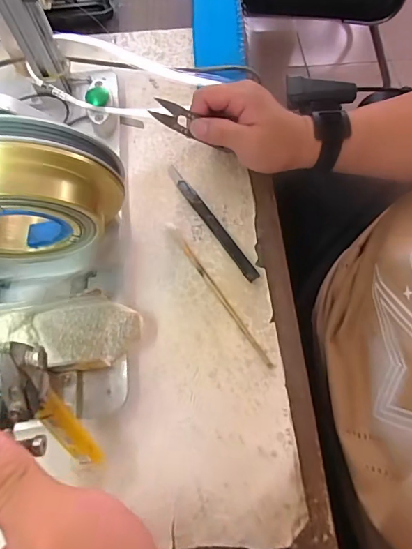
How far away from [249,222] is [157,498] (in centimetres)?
22.9

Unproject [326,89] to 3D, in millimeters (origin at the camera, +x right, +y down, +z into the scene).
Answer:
(129, -197, 395)

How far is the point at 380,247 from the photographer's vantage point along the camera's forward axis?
40.0cm

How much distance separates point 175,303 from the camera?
39.2cm

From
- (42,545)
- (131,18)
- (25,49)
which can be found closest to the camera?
(42,545)

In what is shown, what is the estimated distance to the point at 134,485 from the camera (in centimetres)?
35.2

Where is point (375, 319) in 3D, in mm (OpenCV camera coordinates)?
(153, 34, 381)

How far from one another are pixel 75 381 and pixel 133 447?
0.068 metres

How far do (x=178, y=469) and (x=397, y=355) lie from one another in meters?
0.189

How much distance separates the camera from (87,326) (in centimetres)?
36.3

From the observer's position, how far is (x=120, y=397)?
0.358 m

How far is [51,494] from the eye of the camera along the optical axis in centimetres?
20.2

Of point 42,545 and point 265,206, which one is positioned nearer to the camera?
point 42,545

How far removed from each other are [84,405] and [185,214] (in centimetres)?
18.2

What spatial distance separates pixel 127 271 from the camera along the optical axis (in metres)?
0.401

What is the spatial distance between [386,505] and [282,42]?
131.4 cm

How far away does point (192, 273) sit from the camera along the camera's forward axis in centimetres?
39.8

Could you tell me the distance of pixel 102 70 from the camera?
43.7 cm

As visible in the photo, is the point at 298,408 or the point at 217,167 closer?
the point at 298,408

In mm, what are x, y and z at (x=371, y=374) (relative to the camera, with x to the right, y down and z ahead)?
(148, 81, 388)

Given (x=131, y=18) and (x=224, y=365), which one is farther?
(x=131, y=18)

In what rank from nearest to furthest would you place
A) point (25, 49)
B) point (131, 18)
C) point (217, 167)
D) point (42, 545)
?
point (42, 545) → point (25, 49) → point (217, 167) → point (131, 18)

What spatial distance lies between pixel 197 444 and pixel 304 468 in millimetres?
84
